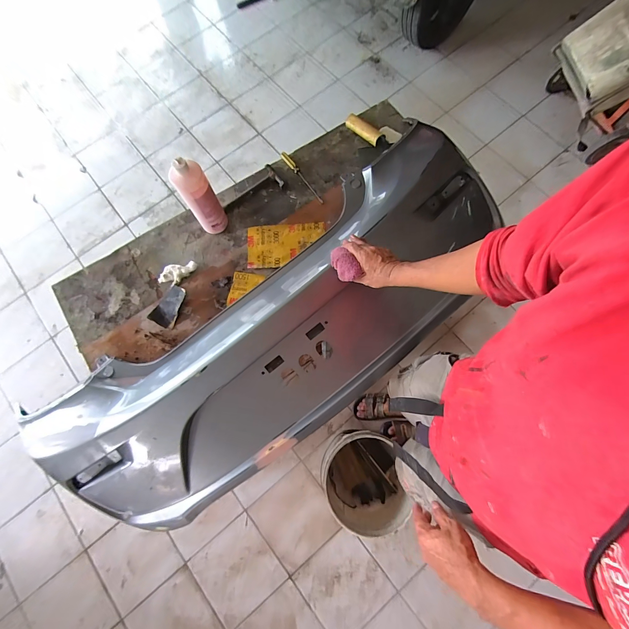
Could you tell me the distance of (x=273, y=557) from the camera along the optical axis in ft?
3.916

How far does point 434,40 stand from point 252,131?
4.208 ft

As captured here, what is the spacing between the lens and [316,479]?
1.265 metres

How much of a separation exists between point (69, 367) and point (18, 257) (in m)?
0.664

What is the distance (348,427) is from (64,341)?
139.5cm

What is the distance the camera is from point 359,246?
68.1 centimetres

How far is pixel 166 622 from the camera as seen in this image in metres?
1.136

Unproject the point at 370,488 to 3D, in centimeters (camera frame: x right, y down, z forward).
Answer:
(20.5, 64.0, 111.7)

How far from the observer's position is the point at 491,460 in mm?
326

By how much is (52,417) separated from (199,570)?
0.869 meters

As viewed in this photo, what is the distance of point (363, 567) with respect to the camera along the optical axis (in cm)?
116.6

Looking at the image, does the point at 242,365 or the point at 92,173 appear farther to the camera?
the point at 92,173

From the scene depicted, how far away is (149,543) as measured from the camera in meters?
1.215

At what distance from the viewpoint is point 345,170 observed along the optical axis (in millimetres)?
938

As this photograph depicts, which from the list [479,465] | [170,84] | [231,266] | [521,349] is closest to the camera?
[521,349]

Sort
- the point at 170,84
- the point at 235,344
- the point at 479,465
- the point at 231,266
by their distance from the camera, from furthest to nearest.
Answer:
the point at 170,84 → the point at 231,266 → the point at 235,344 → the point at 479,465

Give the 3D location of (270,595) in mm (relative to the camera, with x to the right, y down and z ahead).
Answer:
(-166, 1075, 1159)

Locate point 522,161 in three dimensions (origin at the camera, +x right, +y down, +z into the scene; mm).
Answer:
(1125, -826, 1636)

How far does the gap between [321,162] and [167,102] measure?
4.827 ft

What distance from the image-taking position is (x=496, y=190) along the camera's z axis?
5.160 ft

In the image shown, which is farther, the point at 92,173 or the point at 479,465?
the point at 92,173

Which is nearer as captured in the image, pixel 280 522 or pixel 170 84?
pixel 280 522

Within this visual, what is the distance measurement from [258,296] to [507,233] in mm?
560
